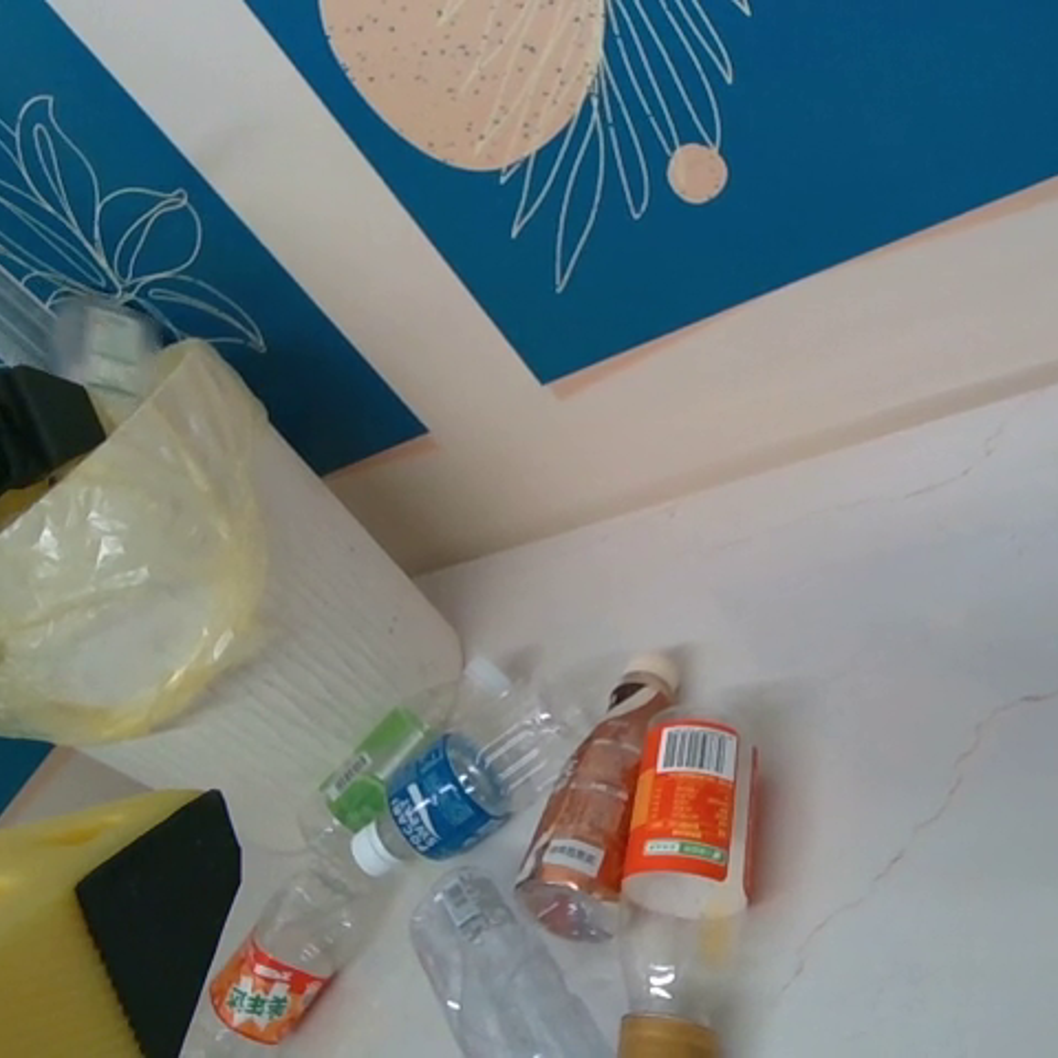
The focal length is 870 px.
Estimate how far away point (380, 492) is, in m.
0.792
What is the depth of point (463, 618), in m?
0.740
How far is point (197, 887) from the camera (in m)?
0.088
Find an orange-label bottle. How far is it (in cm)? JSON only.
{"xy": [684, 803], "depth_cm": 39.4}
